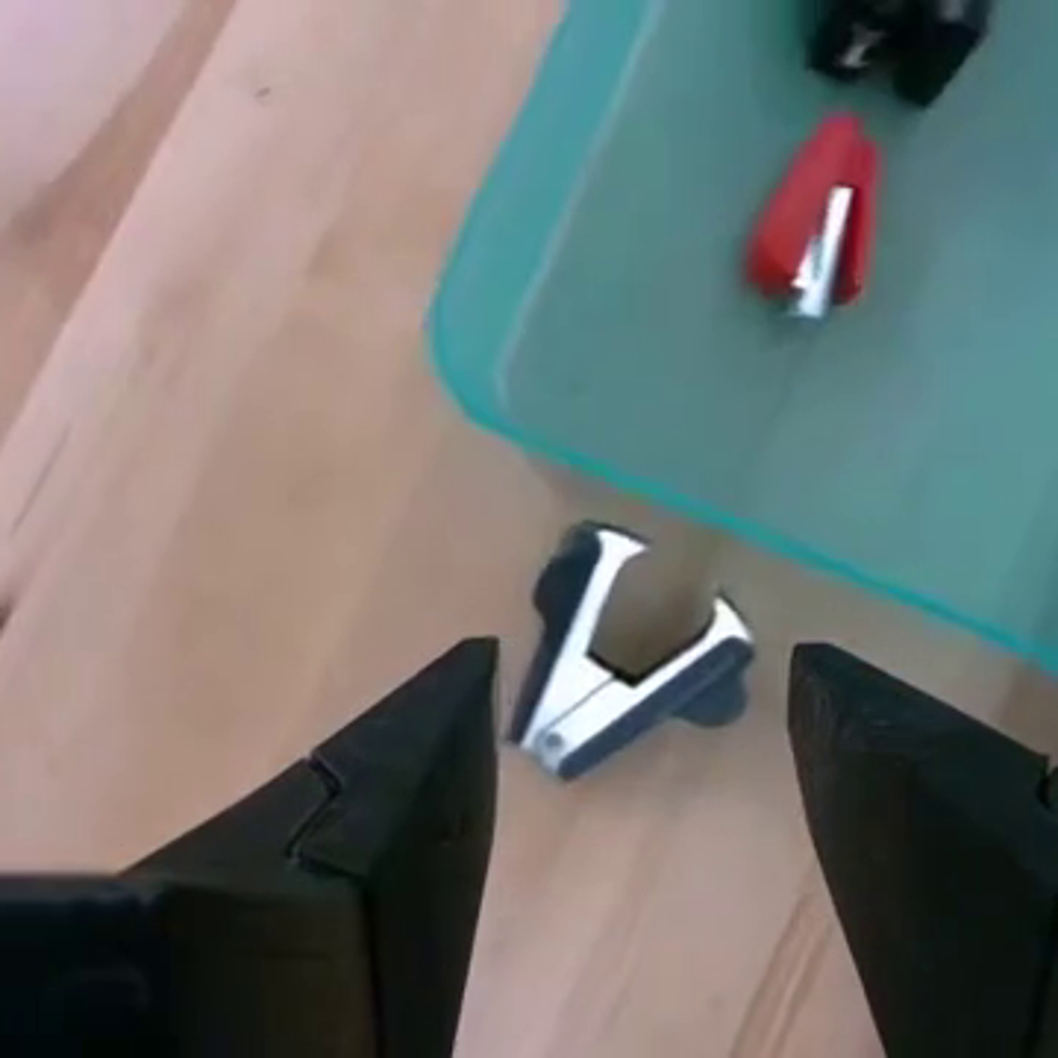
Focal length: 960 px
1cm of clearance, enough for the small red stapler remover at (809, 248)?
No
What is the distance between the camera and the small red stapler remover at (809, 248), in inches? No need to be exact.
The small red stapler remover at (809, 248) sits about 8in away.
